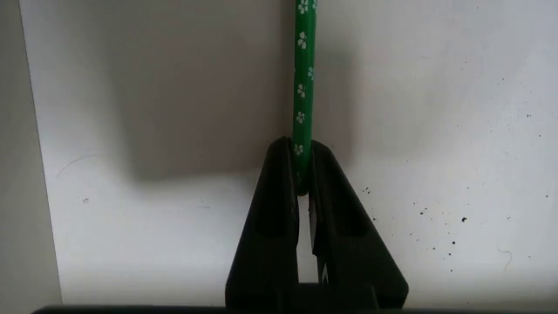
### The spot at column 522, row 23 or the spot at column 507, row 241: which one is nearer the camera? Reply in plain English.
Comparing the spot at column 522, row 23 and the spot at column 507, row 241, the smaller distance from the camera belongs to the spot at column 522, row 23.

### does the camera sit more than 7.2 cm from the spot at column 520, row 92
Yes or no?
yes

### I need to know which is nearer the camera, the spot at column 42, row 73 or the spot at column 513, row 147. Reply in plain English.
In the depth comparison of the spot at column 42, row 73 and the spot at column 513, row 147, the closer one is the spot at column 42, row 73.

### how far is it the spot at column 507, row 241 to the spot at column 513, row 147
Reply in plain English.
As the crow flies, the spot at column 507, row 241 to the spot at column 513, row 147 is 6.3 cm.

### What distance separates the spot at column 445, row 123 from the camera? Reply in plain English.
The distance from the camera to the spot at column 445, row 123 is 13.4 cm.

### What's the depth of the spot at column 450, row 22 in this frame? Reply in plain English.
The camera sees the spot at column 450, row 22 at a depth of 11.6 cm.

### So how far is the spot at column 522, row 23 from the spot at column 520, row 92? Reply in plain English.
The distance of the spot at column 522, row 23 from the spot at column 520, row 92 is about 2.9 cm.

